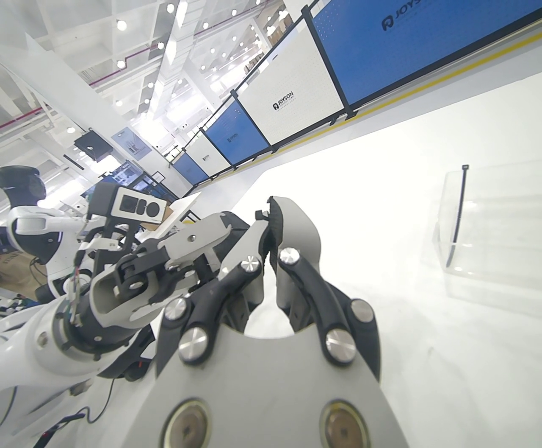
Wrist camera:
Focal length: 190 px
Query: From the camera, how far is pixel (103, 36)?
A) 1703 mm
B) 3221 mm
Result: B
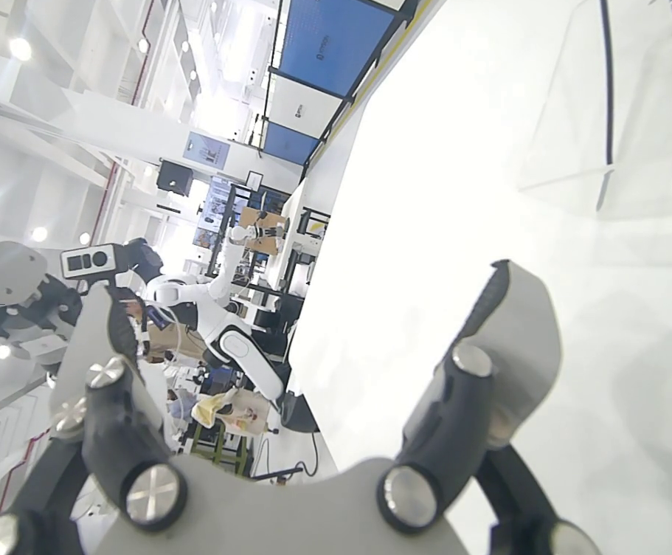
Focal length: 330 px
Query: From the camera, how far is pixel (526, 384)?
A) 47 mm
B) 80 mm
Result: B
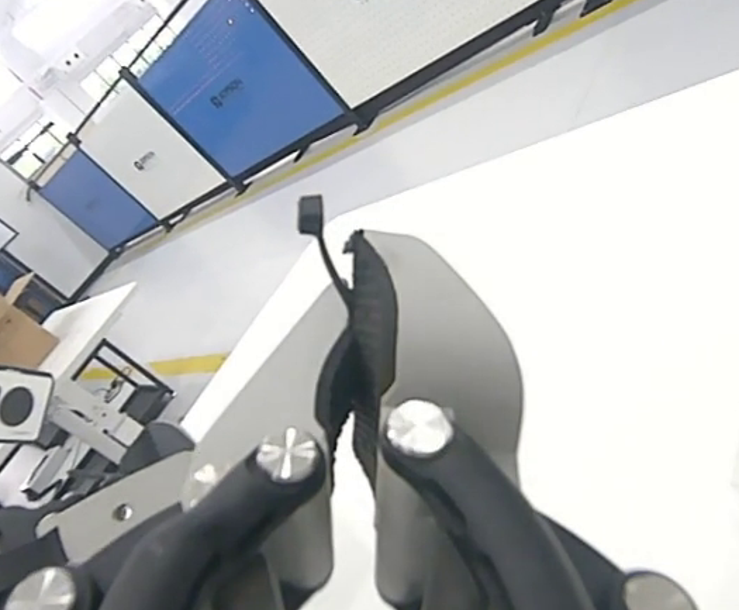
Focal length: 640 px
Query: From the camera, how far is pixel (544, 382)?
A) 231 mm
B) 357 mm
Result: B
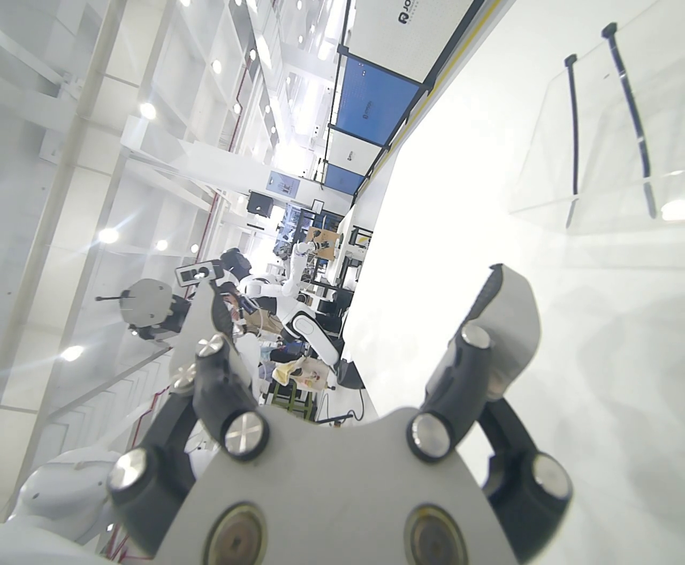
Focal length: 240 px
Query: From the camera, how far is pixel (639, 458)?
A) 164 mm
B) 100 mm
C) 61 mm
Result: B
